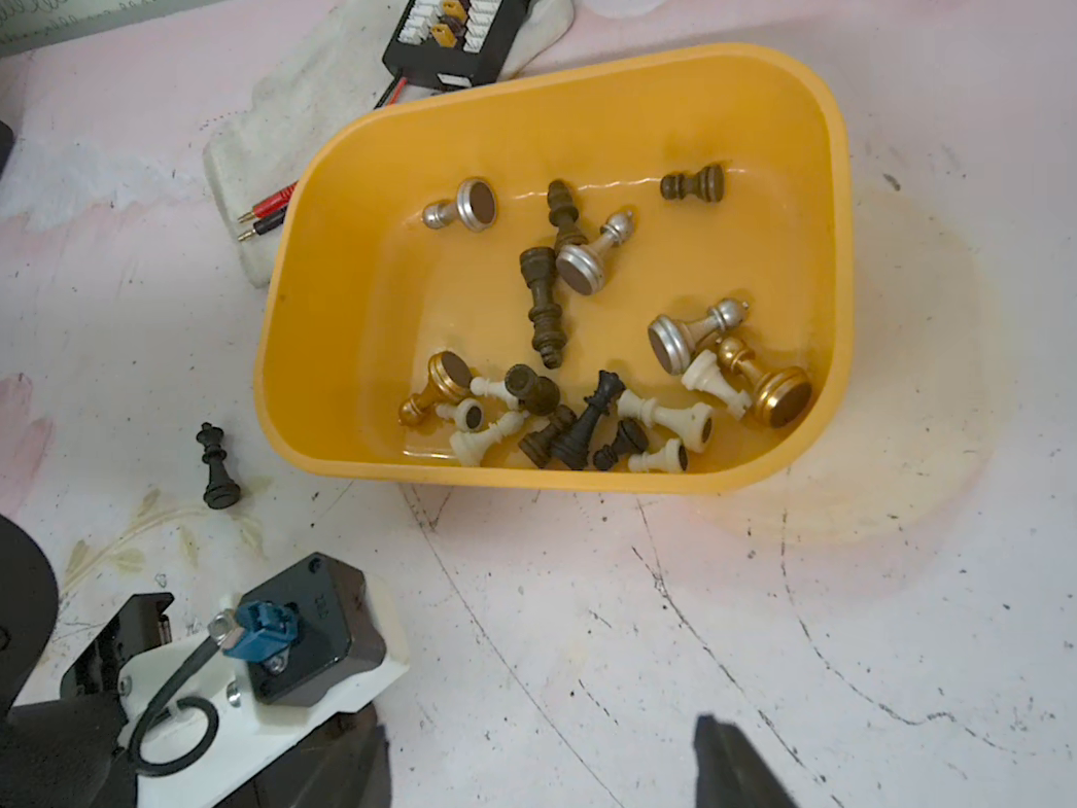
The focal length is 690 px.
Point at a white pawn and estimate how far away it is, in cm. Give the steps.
Location: (687, 421)
Edge pixels: (619, 414), (712, 429)
Size in the image = sqrt((712 - 619)**2 + (429 - 414)**2) = 94 px
Actual size ~ 4.1 cm
Depth = focal length * actual size / size in the image = 690 * 4.1 / 94 = 30.1 cm
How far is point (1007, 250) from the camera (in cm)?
26.9
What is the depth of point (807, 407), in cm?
27.2
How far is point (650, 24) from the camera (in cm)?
36.5
